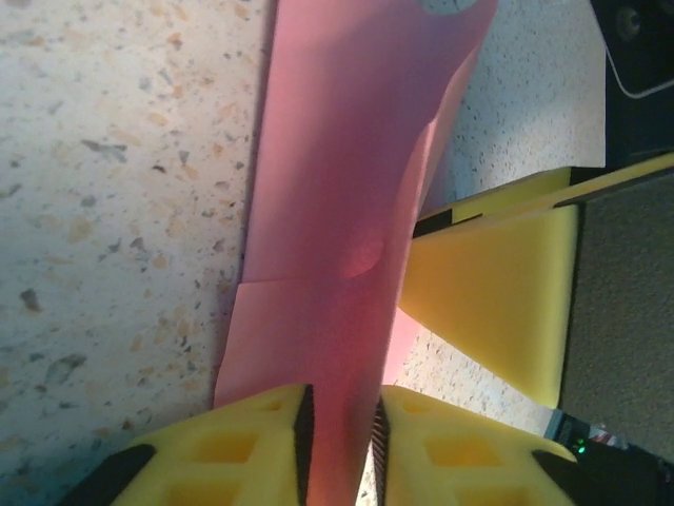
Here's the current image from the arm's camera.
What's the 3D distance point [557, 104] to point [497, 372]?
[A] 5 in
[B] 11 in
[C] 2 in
B
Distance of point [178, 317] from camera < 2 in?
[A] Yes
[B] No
B
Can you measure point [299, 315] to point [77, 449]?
2 in.
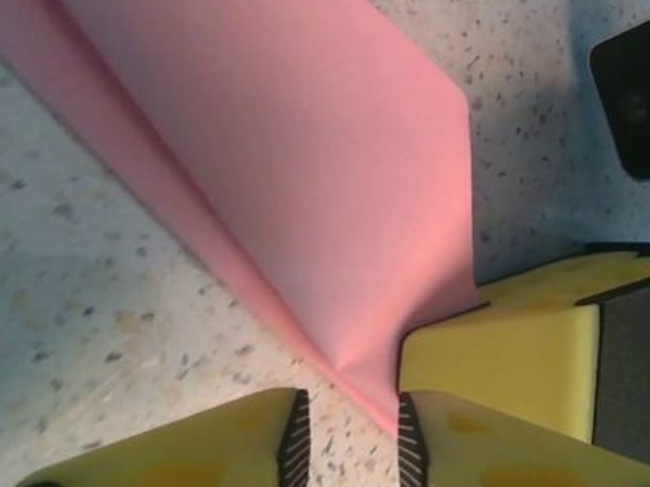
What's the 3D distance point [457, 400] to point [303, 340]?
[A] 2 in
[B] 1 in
A
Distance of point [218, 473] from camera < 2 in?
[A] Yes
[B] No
B
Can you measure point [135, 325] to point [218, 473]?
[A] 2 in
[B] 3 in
A
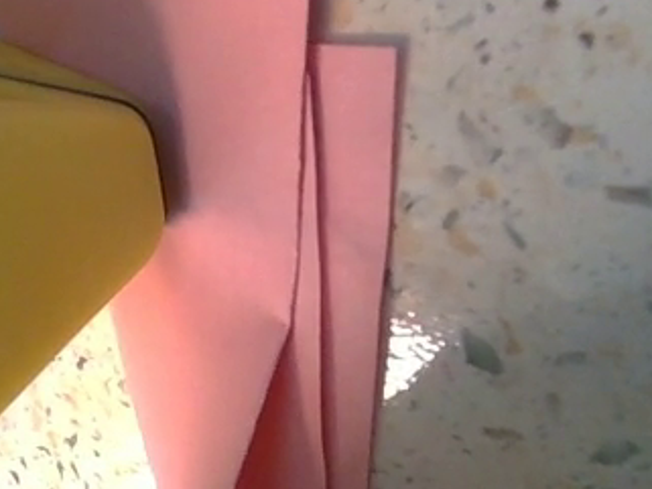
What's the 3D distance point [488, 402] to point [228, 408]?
1 in.
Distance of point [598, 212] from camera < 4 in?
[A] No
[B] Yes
B
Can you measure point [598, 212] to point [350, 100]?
1 in.
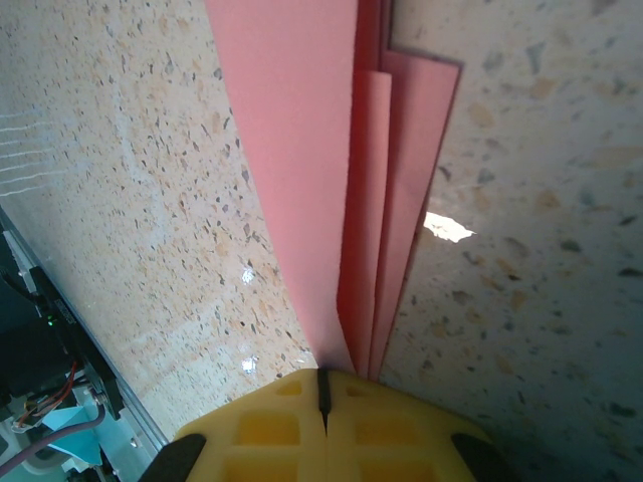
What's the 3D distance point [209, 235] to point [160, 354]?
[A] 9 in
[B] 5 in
B
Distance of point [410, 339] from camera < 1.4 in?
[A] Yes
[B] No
B
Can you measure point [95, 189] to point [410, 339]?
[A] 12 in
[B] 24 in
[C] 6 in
C
